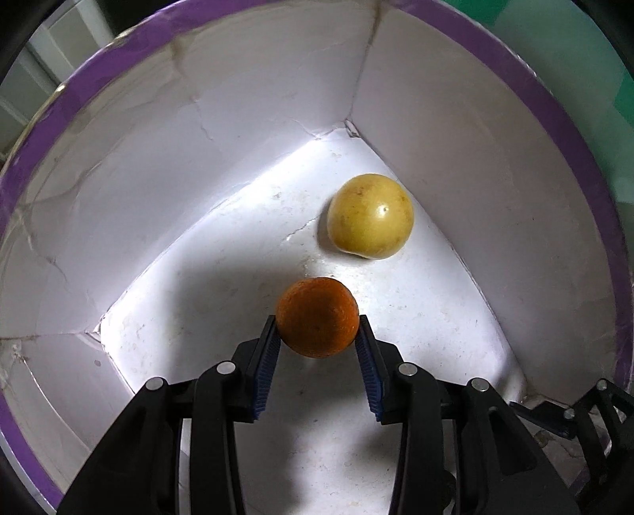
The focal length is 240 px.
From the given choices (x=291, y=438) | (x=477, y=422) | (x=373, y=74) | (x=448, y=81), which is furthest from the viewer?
(x=291, y=438)

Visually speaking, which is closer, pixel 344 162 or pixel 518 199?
pixel 518 199

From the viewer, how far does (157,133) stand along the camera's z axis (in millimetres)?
70

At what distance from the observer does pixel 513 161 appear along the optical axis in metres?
0.072

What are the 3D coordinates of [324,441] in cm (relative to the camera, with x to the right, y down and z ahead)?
(0.4, 11.1, 12.3)

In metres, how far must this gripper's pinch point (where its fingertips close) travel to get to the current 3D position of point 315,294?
0.041

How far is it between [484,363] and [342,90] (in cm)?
20.5

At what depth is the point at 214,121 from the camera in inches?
3.40

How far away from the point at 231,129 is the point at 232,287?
0.277 feet

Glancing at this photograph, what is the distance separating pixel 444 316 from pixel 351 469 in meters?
0.122

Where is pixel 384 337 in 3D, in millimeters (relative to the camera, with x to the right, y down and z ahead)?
(39, 44, 136)

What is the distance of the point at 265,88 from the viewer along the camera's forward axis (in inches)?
3.41

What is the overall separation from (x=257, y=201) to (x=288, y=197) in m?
0.019

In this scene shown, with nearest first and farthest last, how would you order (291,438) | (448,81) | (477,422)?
(477,422) < (448,81) < (291,438)

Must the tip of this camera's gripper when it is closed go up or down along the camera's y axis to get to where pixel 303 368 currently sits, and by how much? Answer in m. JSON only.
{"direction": "down", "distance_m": 0.024}

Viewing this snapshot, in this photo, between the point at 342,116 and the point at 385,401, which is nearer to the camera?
the point at 385,401

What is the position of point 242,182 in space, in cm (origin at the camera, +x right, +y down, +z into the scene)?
(-4.5, -4.8, 13.6)

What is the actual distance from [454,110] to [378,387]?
11.6 centimetres

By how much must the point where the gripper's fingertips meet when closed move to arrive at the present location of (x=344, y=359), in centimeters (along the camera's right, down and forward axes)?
(1.5, 2.0, 0.1)

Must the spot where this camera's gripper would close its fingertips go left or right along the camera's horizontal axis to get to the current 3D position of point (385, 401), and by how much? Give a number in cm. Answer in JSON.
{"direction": "right", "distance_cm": 2.0}

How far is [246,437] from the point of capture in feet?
0.392

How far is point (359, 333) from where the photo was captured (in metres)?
0.103

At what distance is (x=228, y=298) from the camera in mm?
131

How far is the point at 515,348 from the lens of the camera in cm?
13.8

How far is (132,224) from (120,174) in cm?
3.3

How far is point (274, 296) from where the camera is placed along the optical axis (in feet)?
0.437

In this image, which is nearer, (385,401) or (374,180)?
(385,401)
